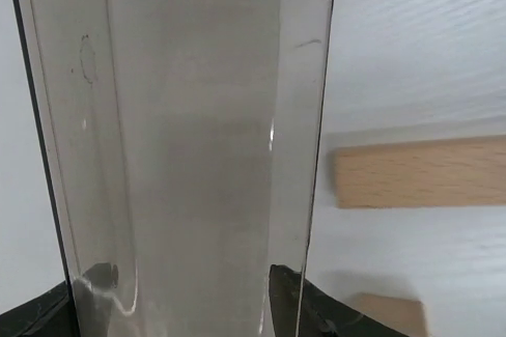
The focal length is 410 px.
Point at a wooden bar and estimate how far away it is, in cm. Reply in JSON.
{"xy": [478, 170], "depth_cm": 15.1}
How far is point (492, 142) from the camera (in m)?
0.148
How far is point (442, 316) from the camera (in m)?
0.185
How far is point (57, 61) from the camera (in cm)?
14.8
